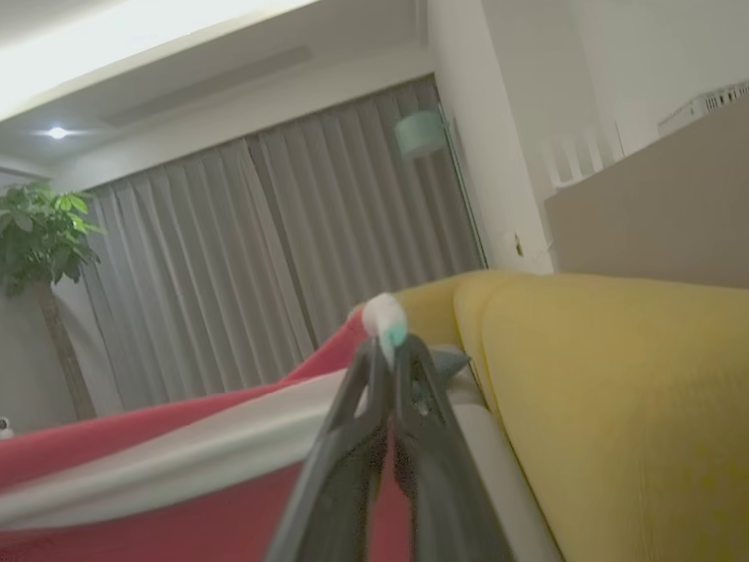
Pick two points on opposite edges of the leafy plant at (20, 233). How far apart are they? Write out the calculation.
True size ≈ 60.9 cm
Edges: (9, 186), (32, 284)
Size in pixels = √((32 − 9)² + (284 − 186)²) = 101 px
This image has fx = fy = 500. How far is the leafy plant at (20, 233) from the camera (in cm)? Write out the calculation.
Depth = focal length × true size / size in pixels = 500 × 60.9 / 101 = 301.5 cm
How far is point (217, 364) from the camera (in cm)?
387.9
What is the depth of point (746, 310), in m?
0.462
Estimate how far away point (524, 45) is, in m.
1.650
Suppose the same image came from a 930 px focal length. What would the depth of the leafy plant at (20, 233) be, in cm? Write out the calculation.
Depth = focal length × true size / size in pixels = 930 × 60.9 / 101 = 560.8 cm
